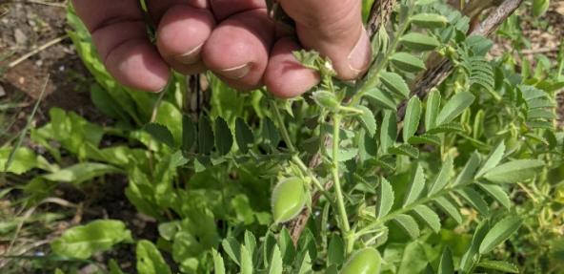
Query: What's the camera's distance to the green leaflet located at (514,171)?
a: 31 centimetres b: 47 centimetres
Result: a
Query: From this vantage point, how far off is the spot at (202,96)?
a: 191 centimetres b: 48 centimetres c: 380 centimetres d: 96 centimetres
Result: b
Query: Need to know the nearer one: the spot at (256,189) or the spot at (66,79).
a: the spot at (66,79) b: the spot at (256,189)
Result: b
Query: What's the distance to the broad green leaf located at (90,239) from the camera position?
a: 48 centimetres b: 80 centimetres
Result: a
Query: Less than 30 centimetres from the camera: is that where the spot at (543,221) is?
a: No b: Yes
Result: a
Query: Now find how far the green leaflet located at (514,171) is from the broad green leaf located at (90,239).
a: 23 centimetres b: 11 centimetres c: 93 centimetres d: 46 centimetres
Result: a
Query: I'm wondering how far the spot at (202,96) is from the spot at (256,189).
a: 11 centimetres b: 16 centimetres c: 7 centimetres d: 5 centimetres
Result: d
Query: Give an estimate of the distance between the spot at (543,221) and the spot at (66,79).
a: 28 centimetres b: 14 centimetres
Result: a
